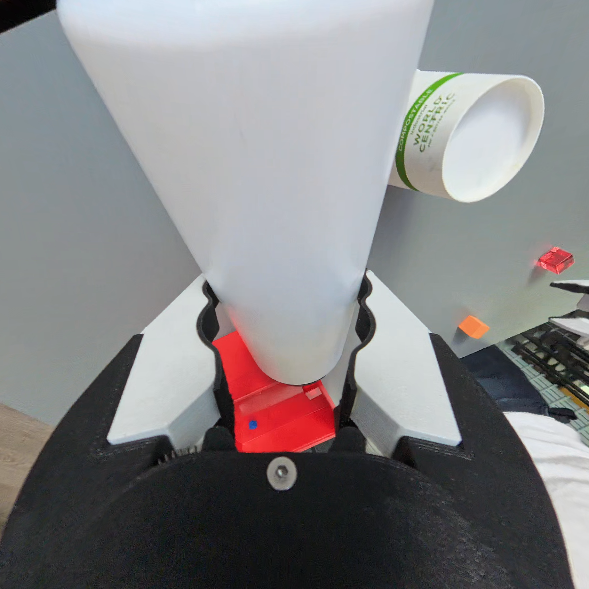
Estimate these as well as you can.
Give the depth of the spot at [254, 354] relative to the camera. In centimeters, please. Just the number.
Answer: 16.8
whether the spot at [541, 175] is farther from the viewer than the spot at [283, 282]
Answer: yes
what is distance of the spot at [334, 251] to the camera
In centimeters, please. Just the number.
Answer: 9.2
